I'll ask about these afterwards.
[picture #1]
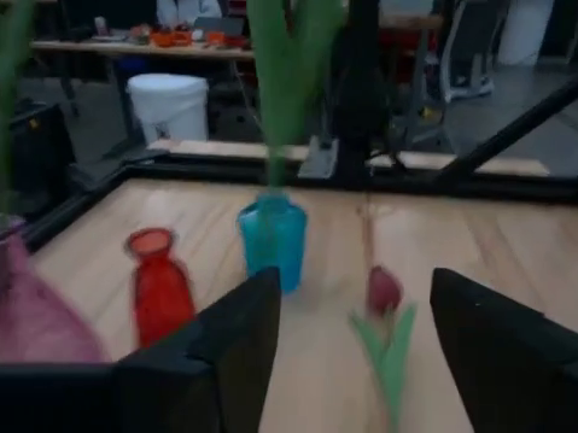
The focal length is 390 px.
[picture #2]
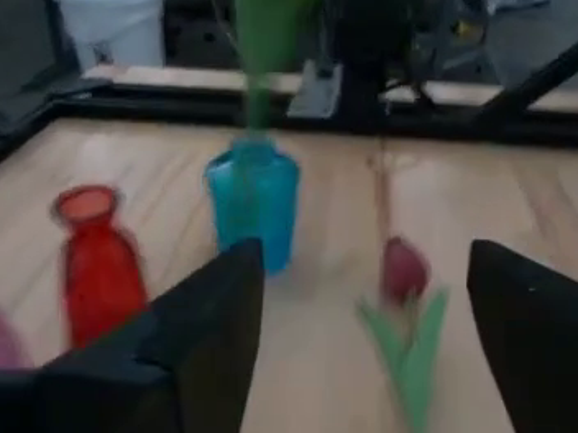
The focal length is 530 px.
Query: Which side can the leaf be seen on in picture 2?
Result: right
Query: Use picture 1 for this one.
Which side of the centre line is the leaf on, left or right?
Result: right
